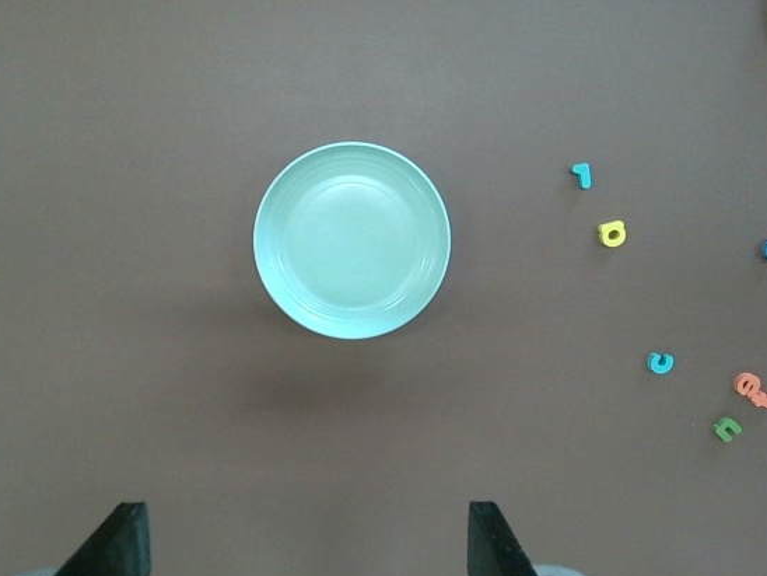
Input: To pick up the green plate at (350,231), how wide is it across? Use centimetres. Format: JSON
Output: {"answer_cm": 19.6}
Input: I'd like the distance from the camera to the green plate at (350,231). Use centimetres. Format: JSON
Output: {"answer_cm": 56.2}
